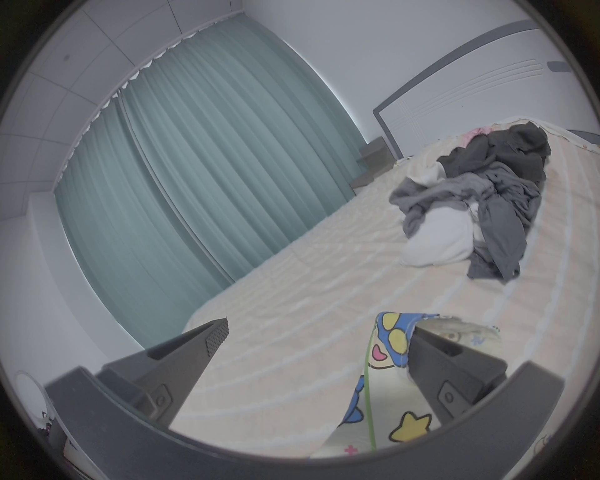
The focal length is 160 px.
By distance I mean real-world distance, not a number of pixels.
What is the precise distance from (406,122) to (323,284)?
1154 mm

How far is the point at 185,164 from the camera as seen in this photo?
1050 millimetres

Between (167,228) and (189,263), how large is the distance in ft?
1.154

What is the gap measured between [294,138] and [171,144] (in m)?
1.037

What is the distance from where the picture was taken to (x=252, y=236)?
48.91 inches

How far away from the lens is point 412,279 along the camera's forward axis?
27.0 cm

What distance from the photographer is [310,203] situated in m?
1.290

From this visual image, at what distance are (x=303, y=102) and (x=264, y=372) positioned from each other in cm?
175.2

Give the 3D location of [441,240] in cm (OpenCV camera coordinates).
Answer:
(25.8, 0.1, 23.7)

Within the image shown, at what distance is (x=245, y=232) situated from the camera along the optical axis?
1235 mm

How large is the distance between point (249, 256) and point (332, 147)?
1183 mm

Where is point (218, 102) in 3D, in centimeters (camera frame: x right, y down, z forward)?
(-68.2, -115.5, 100.6)

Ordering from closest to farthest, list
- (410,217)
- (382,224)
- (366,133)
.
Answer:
(410,217)
(382,224)
(366,133)

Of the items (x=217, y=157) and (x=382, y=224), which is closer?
(x=382, y=224)

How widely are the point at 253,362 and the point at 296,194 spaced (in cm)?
114.6

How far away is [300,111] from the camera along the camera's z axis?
1.182 metres

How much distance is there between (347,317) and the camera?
0.988 feet

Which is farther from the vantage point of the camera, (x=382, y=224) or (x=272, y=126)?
(x=272, y=126)

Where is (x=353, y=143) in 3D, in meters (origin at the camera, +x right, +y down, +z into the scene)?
(0.500, -0.903, 1.331)

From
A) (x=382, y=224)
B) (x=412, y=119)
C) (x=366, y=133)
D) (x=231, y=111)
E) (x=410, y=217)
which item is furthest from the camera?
(x=366, y=133)

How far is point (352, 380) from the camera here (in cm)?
18.6

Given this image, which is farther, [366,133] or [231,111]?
[366,133]

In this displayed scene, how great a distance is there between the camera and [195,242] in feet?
3.869
